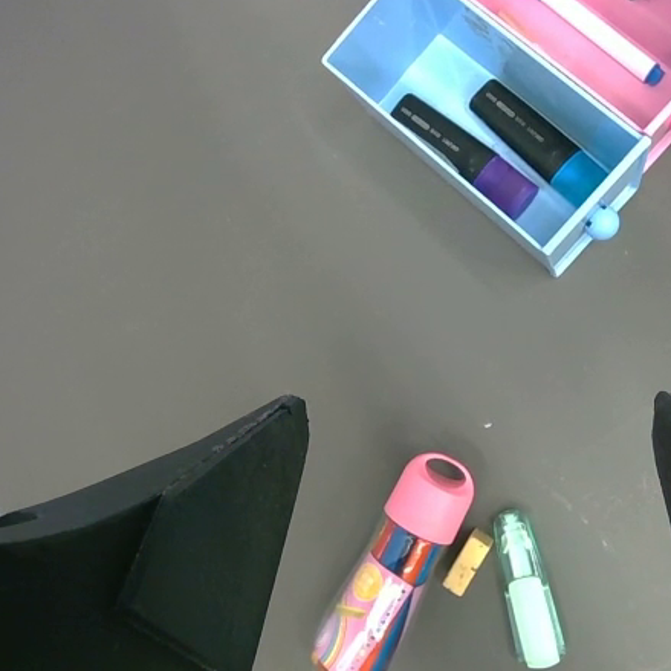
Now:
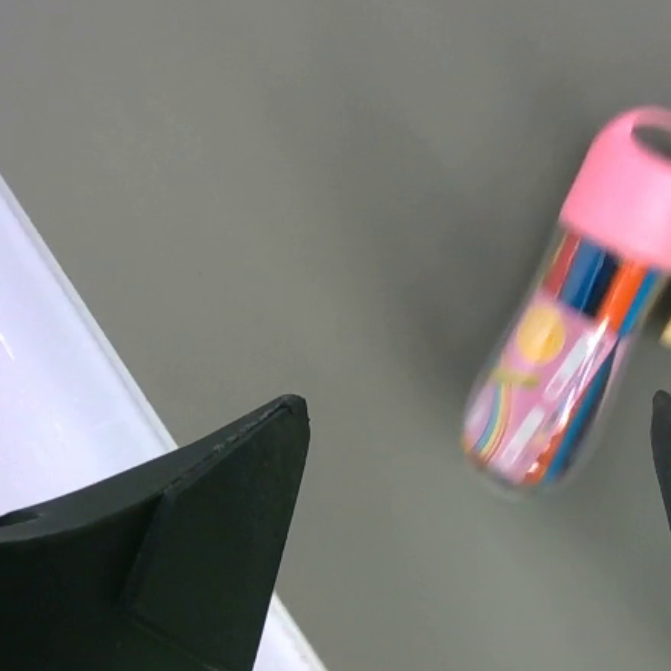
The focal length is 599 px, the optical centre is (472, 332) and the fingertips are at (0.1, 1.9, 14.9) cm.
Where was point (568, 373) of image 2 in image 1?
[383, 609]
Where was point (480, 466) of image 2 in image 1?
out of view
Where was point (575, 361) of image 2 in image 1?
[387, 602]
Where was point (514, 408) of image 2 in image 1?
[348, 631]
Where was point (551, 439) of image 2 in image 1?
[370, 653]
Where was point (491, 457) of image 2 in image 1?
[331, 665]
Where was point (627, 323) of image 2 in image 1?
[420, 577]
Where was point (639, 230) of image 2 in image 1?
[428, 522]
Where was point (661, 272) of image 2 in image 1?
[441, 546]
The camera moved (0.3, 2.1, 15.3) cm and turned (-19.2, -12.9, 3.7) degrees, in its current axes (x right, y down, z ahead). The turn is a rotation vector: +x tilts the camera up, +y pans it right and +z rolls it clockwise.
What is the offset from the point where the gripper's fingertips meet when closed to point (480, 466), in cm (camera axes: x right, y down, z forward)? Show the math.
In image 1: out of view, so can't triangulate
Depth ~ 21.2 cm
Right of the camera = (x - centre x) * depth / focal length = (480 - 472) * 21.2 / 599 = 0.3 cm
Down from the camera = (y - centre y) * depth / focal length = (466 - 332) * 21.2 / 599 = 4.7 cm
From the fingertips = (right, down, depth) - fingertips = (0.3, 4.7, 21.2) - (0.1, 1.9, 14.9) = (0.2, 2.8, 6.3) cm
Is that point where the fingertips would close? no
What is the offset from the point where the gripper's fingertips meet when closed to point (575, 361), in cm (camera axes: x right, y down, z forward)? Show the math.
In image 1: (387, 602)
Lens distortion: small
Corrected for the turn = (387, 602) rotated by (19.2, 12.9, -3.7) degrees = (535, 384)
Shift in x = 535 - 575 = -40 px
Pixels from centre = 535 - 472 = 63 px
Depth = (focal length * move right - pixels from centre * move ahead) / shift = (599 * 0.3 - 63 * 15.3) / (-40) = (179.7 - 963.9) / (-40) = -784.2 / (-40) = 19.6 cm
Right of the camera = (x - centre x) * depth / focal length = (575 - 472) * 19.6 / 599 = 3.4 cm
Down from the camera = (y - centre y) * depth / focal length = (361 - 332) * 19.6 / 599 = 0.9 cm
From the fingertips = (right, down, depth) - fingertips = (3.4, 0.9, 19.6) - (0.1, 1.9, 14.9) = (3.3, -1.0, 4.7) cm
Is that point where the fingertips would close? no
